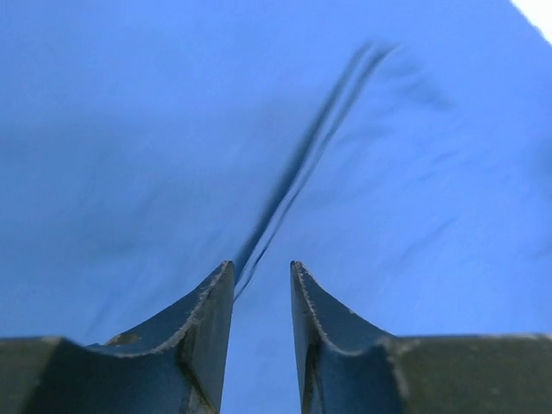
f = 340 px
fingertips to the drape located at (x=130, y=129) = 114 mm
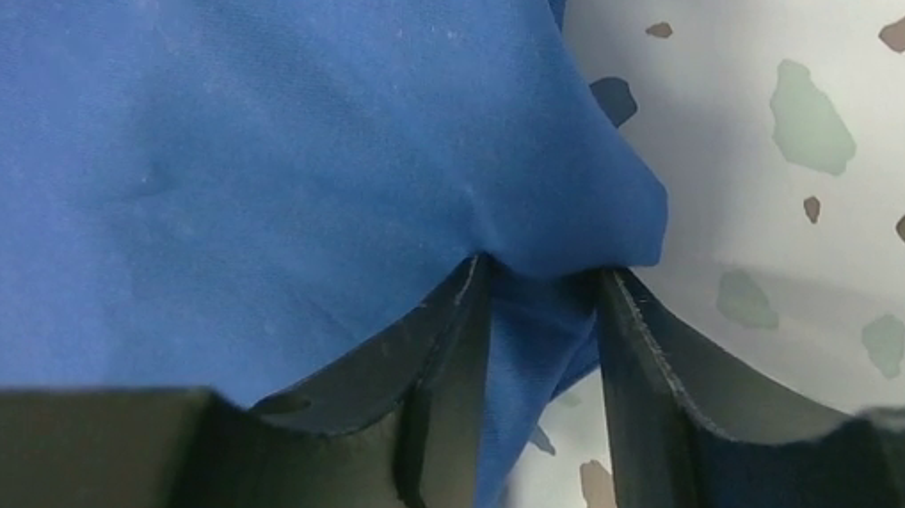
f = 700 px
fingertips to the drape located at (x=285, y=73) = 65 mm
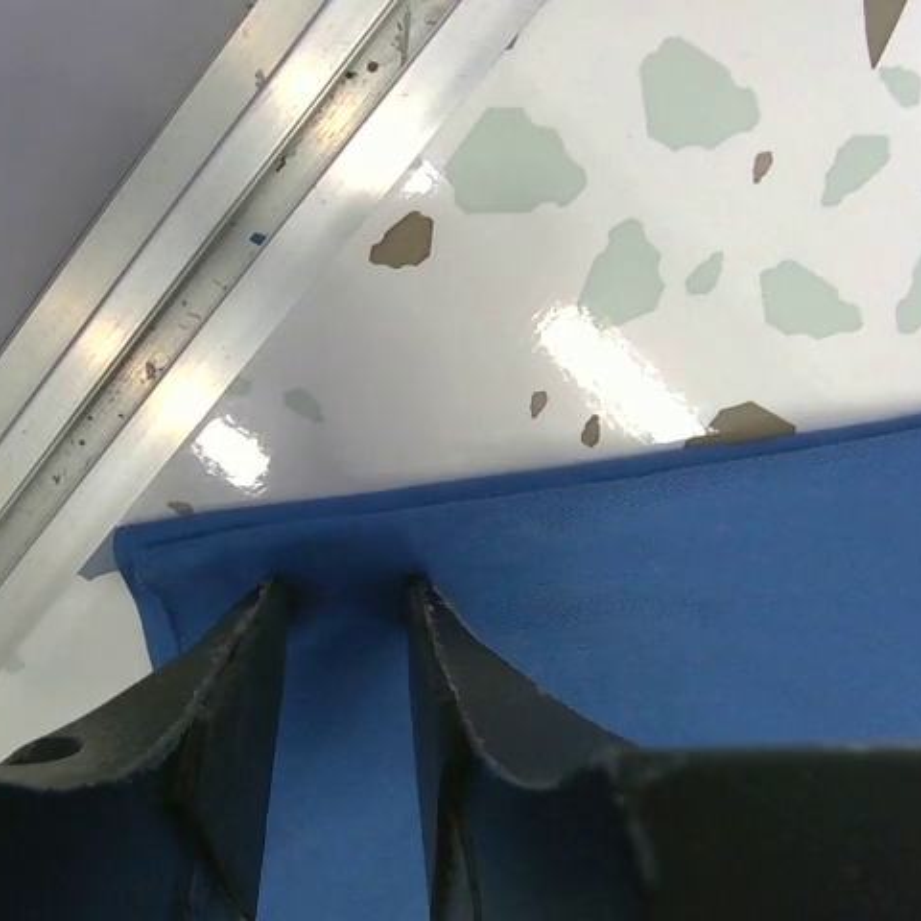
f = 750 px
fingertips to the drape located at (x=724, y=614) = 74 mm
